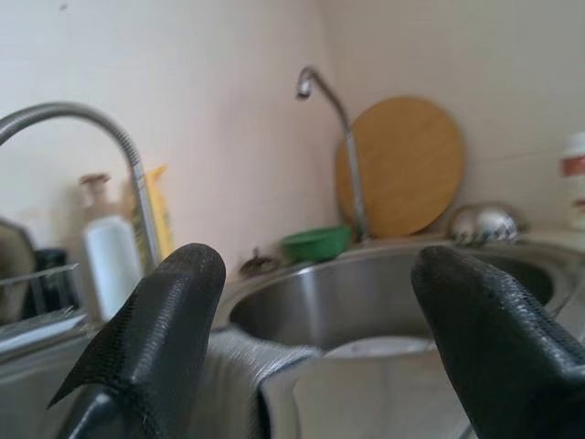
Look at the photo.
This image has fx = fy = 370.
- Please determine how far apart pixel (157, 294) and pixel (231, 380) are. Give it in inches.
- 10.1 inches
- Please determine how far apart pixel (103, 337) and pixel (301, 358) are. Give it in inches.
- 10.0 inches
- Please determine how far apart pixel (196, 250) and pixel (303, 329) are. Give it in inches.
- 20.5 inches
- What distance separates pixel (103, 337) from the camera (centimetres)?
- 6.2 centimetres
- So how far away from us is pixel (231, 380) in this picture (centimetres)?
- 29.8 centimetres
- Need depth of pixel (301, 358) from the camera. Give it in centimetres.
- 29.6 centimetres
